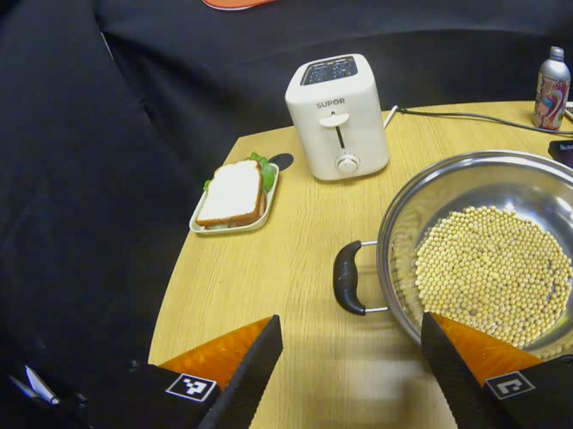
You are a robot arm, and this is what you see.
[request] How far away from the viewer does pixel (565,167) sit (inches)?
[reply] 7.1 inches
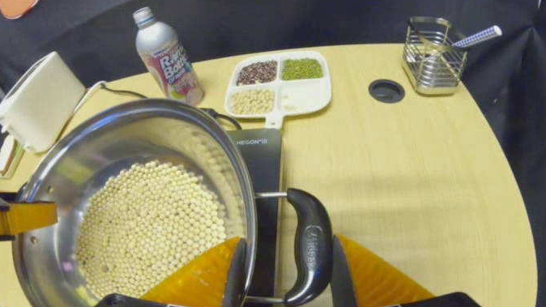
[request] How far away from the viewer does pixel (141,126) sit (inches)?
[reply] 8.7 inches
